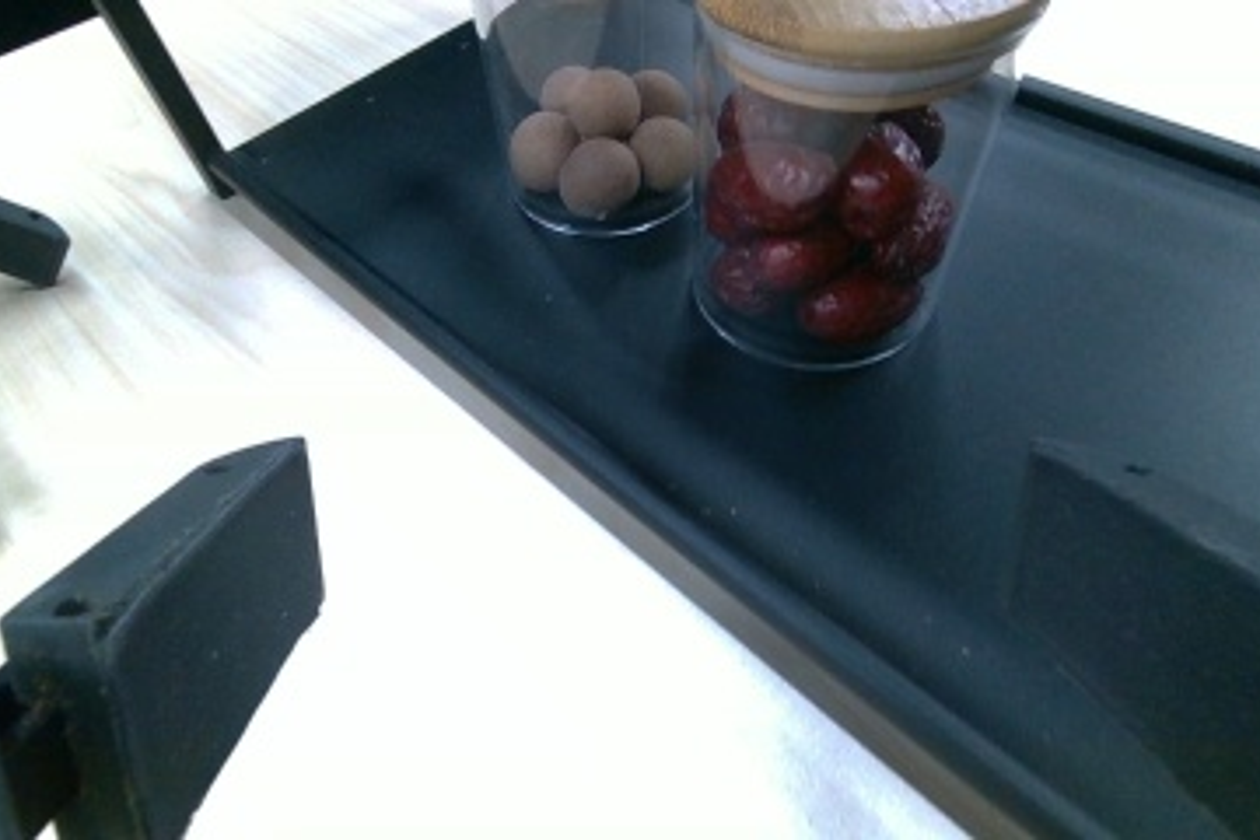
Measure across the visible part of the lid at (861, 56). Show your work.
True size ≈ 4.6 cm
Edges: (722, 56), (999, 56)
Apparent size = 999 - 722 = 277 px
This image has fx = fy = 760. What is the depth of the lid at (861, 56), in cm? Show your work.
Distance from the camera = focal length × true size / apparent size = 760 × 4.6 / 277 = 12.6 cm
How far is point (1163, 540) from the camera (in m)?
0.072
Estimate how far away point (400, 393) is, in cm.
21.0
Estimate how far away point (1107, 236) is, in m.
0.210
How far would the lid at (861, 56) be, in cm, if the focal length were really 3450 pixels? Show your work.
Distance from the camera = focal length × true size / apparent size = 3450 × 4.6 / 277 = 57.3 cm
